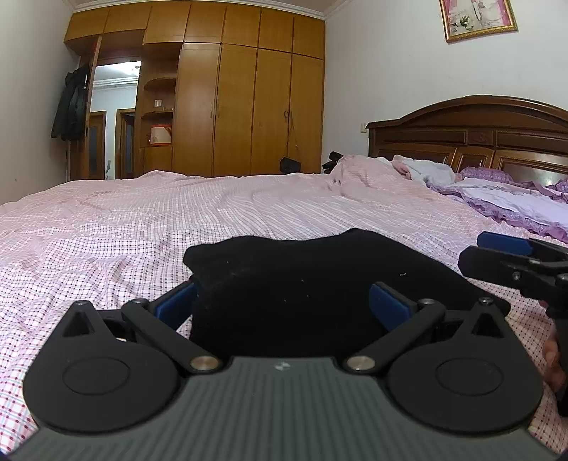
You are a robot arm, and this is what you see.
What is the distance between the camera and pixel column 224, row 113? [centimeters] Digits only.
306.7

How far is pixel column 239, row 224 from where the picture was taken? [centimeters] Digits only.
52.2

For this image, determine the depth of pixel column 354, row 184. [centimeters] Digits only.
130.1

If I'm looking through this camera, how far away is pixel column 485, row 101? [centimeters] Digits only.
120.0

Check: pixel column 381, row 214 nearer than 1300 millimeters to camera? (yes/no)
Yes.

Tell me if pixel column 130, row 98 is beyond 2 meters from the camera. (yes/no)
Yes.

